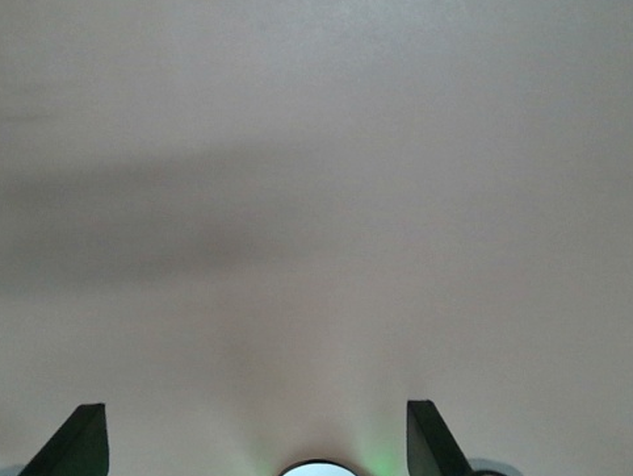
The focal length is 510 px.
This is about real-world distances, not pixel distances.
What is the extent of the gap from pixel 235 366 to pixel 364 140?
343mm

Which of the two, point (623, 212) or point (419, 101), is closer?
point (419, 101)

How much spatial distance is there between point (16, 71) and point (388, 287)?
1.674 feet

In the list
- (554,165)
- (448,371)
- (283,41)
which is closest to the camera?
(283,41)

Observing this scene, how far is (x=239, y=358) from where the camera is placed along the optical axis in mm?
682

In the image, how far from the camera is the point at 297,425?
722 millimetres

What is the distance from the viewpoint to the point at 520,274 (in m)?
0.66

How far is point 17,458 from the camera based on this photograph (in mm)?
719

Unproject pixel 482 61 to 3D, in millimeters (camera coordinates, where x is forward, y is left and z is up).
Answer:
(573, -186, 199)

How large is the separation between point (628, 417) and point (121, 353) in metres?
0.71

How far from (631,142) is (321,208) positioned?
0.37m

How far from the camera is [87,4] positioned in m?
0.53

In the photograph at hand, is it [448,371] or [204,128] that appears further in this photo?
[448,371]

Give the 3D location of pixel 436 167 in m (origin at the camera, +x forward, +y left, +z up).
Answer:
(0.610, -0.142, 0.084)

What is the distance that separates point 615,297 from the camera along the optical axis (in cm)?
67.7

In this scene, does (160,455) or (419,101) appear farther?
(160,455)

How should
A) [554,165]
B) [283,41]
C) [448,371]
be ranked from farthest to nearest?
[448,371] > [554,165] > [283,41]

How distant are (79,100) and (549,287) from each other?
0.62 meters

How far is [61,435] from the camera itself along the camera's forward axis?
0.13 meters

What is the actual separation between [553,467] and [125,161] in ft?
2.40

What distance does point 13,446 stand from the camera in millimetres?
712

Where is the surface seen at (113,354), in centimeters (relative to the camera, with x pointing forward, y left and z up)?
(67.2, 27.3, -15.6)

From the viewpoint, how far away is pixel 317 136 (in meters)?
0.59
